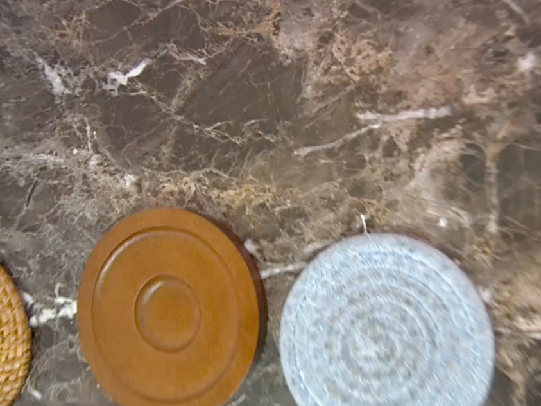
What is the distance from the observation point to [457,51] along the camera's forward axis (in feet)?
0.68

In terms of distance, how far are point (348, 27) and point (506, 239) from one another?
0.422ft

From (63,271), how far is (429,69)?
9.28 inches

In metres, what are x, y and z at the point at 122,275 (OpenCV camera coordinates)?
(-0.079, 0.039, 0.259)

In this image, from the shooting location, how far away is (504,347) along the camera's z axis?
0.616ft

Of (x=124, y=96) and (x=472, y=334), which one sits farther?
(x=124, y=96)

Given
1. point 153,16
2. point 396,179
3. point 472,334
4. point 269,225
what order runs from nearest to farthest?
point 472,334
point 396,179
point 269,225
point 153,16

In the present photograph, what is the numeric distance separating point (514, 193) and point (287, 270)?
12.1 centimetres

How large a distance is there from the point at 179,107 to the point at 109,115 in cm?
4.5

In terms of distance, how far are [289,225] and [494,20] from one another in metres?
0.14

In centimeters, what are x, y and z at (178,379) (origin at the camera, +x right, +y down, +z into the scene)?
(-4.8, 9.1, 24.2)

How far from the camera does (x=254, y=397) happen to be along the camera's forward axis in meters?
0.23

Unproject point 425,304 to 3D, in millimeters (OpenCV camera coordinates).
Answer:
(76, 47, 198)

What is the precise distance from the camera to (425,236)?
0.21 meters

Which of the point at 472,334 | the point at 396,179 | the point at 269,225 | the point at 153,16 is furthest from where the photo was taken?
the point at 153,16

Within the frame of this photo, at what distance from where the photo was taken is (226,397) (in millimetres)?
228

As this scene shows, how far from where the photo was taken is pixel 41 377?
28.7 cm

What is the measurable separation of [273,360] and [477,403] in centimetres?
10.8

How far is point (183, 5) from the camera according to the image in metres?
0.27

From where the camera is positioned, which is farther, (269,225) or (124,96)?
(124,96)

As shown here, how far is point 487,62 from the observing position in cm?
20.3

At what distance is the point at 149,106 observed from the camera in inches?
10.67
